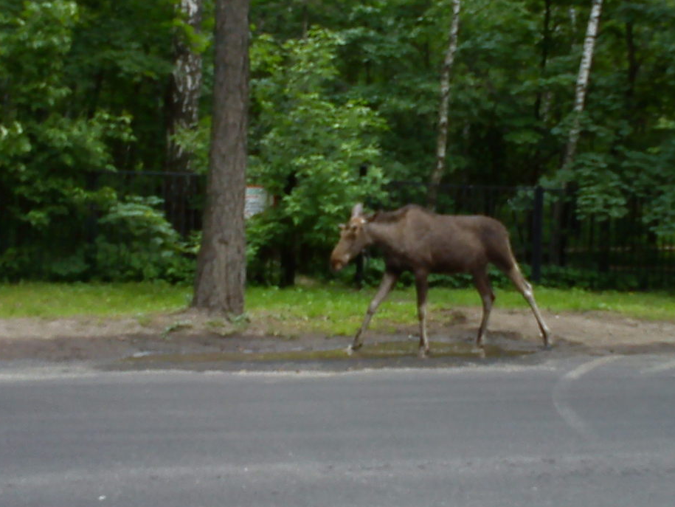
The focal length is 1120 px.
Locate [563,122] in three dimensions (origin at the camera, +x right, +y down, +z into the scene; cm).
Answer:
(449, -261, 2194)

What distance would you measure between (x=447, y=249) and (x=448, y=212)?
8387 millimetres

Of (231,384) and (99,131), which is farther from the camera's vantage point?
(99,131)

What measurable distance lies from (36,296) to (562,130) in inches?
411

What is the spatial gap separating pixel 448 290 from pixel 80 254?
616cm

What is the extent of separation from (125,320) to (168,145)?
685cm

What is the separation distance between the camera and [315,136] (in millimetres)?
18178

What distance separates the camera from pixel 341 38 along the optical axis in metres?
19.3

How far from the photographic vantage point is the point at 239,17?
14234 millimetres

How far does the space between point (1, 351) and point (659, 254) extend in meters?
13.2

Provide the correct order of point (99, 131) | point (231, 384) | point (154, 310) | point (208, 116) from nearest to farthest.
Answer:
point (231, 384) → point (154, 310) → point (99, 131) → point (208, 116)

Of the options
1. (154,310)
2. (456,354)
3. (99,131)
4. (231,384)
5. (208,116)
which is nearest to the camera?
(231,384)

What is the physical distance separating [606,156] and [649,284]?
263cm

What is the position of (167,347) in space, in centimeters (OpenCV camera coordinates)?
(-189, 104, 1273)

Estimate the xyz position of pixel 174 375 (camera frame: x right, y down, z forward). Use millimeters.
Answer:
(-1534, 1147, 10776)

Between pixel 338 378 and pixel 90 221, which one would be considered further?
pixel 90 221

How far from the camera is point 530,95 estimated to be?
24.2 metres

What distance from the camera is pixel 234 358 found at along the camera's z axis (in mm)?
12004

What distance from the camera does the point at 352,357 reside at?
12214 mm

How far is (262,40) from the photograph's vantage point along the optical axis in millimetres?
19922

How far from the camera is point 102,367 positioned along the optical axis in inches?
445

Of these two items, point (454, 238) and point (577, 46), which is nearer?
point (454, 238)

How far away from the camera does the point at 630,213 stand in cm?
2068
